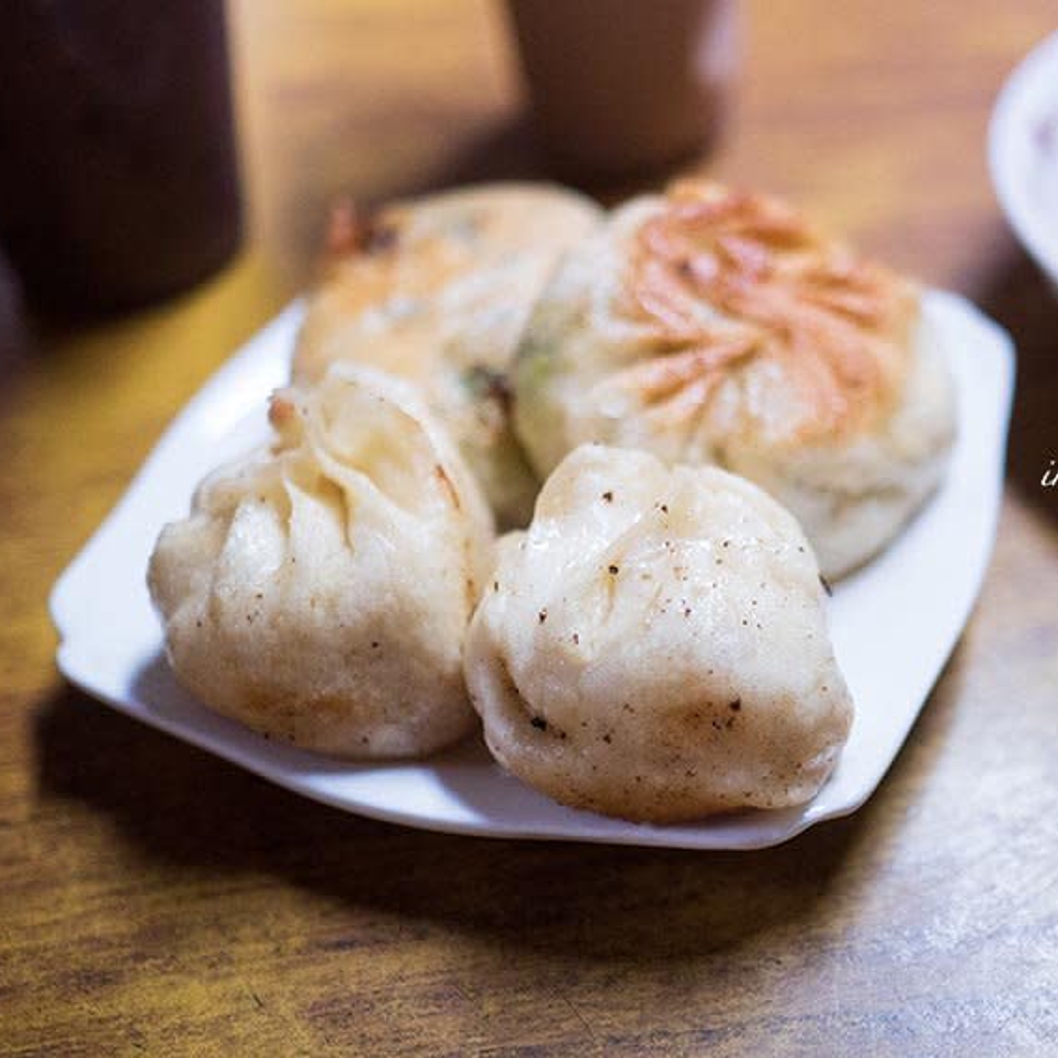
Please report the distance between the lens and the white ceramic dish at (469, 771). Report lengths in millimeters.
Close to 327 mm.

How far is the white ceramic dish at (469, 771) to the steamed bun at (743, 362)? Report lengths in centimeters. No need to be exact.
Close to 9 cm.

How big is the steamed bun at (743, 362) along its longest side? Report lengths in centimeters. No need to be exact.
My estimate is 8 cm.

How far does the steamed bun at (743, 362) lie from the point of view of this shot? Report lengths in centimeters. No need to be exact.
36 cm or so.

